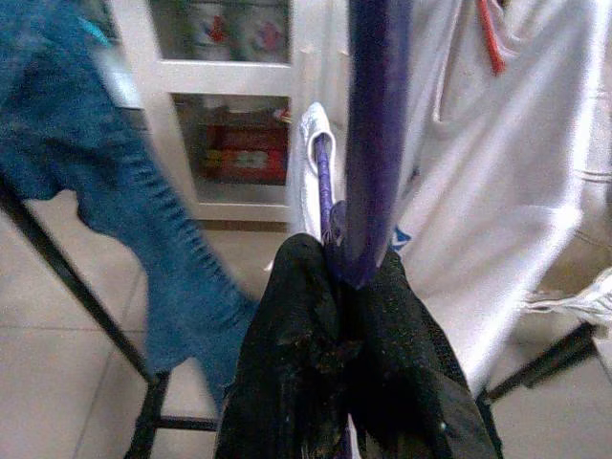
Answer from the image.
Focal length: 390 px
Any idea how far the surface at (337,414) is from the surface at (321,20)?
26.5 inches
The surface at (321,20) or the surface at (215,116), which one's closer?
the surface at (321,20)
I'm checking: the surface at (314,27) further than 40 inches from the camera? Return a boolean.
false
